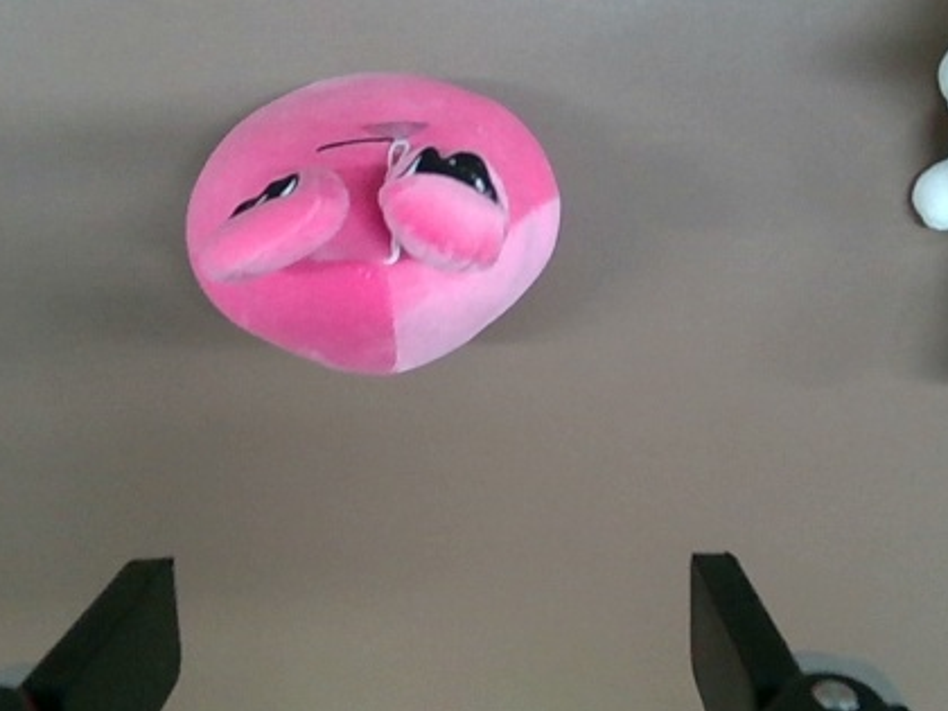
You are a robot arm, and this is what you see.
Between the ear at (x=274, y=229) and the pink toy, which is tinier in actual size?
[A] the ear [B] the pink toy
[A] the ear
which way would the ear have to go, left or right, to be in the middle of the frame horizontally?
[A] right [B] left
[A] right
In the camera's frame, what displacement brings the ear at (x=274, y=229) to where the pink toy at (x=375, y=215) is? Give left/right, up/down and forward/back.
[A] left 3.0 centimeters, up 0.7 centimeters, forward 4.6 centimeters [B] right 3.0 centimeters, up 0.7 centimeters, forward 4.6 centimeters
[B] right 3.0 centimeters, up 0.7 centimeters, forward 4.6 centimeters
